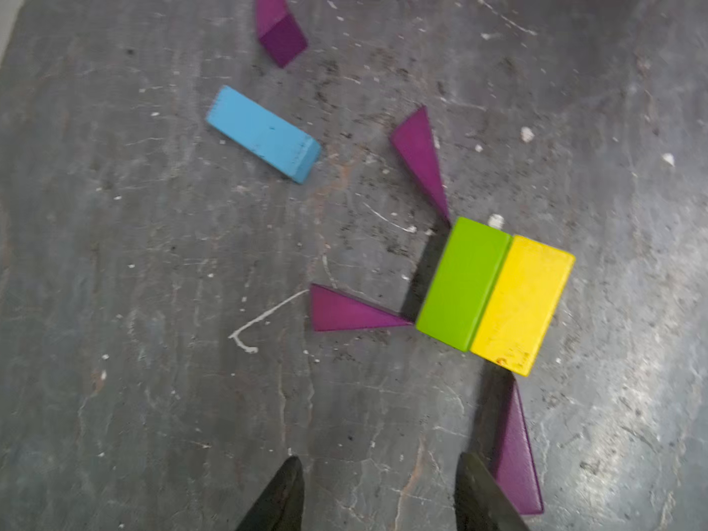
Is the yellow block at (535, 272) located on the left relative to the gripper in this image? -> No
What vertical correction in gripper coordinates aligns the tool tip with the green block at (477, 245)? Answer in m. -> 0.030 up
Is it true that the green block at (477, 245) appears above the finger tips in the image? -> Yes
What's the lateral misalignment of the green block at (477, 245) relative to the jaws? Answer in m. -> 0.050 right
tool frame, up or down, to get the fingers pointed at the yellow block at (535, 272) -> up
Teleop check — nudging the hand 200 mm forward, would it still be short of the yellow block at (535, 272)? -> No
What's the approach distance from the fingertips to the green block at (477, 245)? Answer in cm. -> 9.7
